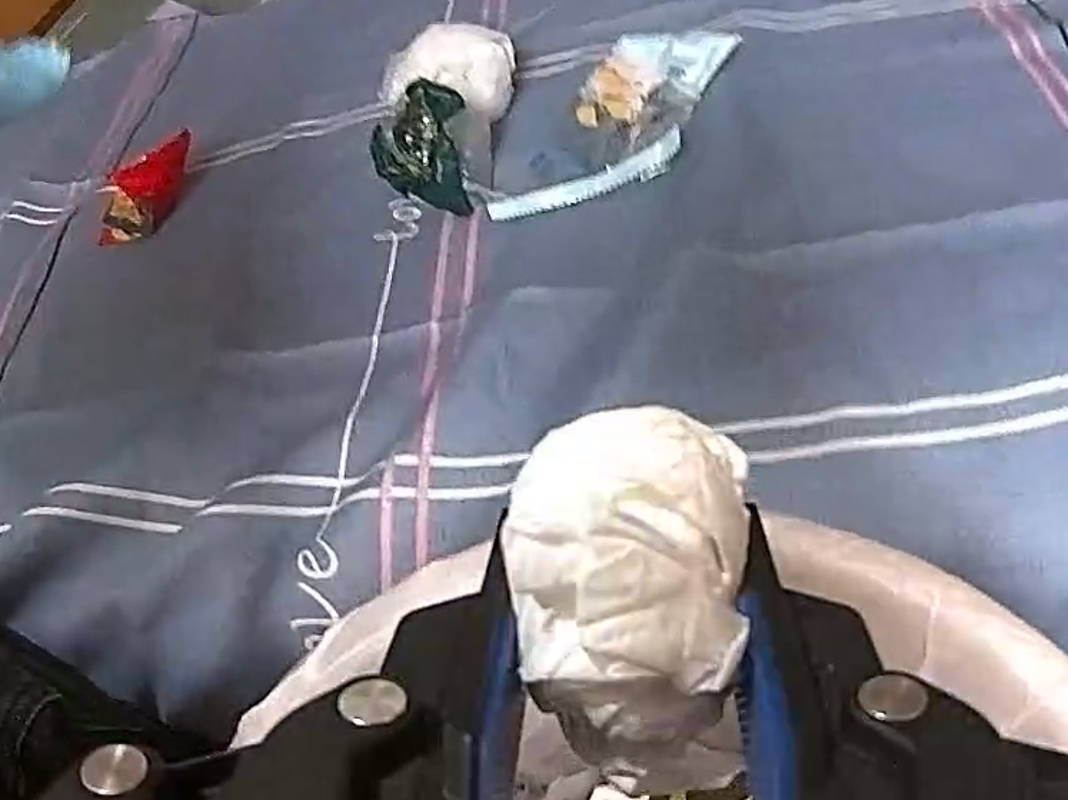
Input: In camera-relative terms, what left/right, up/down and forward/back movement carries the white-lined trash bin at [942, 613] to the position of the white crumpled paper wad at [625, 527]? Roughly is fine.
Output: Left: 8 cm, up: 5 cm, back: 10 cm.
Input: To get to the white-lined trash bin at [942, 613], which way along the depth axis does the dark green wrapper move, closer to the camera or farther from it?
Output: Closer.
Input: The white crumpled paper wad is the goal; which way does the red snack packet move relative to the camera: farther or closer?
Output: Closer.
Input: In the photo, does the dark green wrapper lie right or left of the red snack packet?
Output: Right.
